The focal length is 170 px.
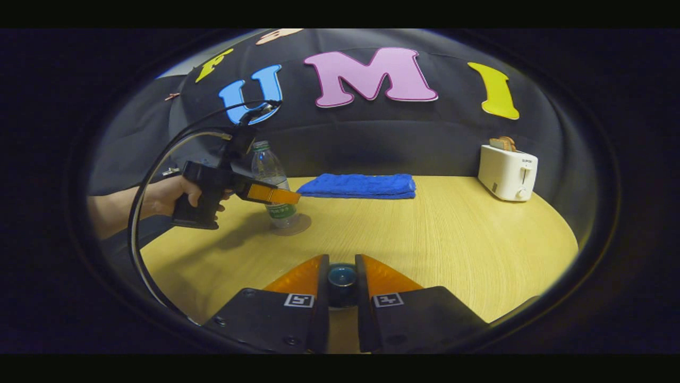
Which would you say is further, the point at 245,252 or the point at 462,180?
the point at 462,180

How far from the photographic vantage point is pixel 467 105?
37.0 cm

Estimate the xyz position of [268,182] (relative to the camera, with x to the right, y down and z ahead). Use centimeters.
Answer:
(-13.9, -3.0, 30.2)

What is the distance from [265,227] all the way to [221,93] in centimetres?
73.9

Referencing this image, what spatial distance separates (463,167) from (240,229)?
0.772 m

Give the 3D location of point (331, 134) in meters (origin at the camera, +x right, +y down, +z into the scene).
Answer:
(-0.034, -0.245, 0.564)

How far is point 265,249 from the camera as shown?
1.024 ft

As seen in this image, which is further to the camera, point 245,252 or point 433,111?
point 433,111

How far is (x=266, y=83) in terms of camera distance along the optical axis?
0.471m

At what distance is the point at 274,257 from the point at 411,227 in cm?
28.0

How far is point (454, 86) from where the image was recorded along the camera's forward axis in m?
0.347

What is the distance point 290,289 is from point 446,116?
62.2 cm

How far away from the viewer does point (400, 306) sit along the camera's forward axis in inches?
2.39

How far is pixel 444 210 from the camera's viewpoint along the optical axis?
13.97 inches

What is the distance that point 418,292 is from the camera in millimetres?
70

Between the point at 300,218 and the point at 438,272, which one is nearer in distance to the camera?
the point at 438,272

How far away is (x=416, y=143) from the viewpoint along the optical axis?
51.4cm
